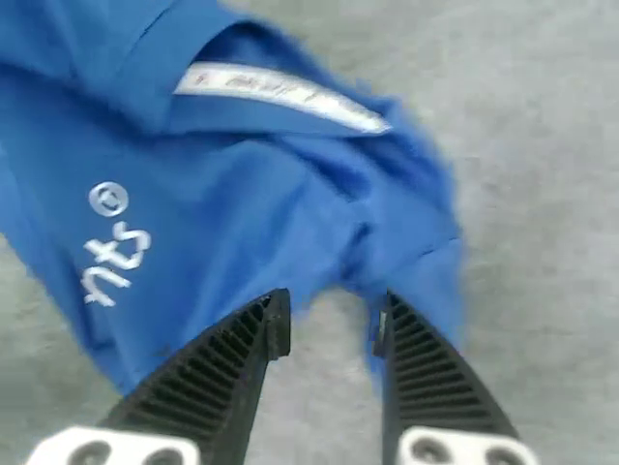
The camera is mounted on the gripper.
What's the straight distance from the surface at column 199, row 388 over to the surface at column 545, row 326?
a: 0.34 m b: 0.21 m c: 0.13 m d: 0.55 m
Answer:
b
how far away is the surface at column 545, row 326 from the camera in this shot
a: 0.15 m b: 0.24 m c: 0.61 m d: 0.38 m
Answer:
b
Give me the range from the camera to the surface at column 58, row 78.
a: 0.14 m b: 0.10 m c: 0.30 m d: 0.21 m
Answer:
a
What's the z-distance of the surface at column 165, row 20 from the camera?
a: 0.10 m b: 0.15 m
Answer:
b
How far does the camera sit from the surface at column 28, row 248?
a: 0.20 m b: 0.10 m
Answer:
a
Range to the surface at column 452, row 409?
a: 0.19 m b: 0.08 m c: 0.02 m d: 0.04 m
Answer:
b
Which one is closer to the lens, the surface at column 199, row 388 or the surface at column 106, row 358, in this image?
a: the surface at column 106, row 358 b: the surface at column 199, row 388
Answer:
b
